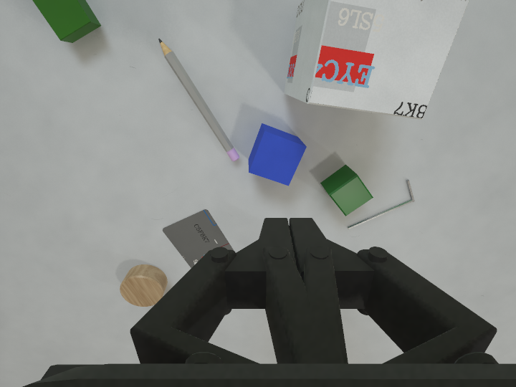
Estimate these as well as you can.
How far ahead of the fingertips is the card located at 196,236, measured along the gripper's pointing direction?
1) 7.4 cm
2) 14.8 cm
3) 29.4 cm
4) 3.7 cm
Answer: 2)
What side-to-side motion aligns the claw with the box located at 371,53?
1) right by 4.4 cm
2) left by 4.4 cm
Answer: 1)
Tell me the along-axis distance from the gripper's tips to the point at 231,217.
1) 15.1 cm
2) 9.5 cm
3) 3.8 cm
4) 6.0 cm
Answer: 1)
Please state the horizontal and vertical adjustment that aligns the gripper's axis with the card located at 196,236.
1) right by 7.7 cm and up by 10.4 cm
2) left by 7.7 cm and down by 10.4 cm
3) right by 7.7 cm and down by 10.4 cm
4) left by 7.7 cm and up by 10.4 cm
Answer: 2)
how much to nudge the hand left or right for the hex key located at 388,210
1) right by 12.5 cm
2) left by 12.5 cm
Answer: 1)
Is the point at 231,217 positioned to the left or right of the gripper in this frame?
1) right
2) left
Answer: 2)
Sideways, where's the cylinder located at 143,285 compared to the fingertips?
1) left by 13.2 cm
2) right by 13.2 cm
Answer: 1)
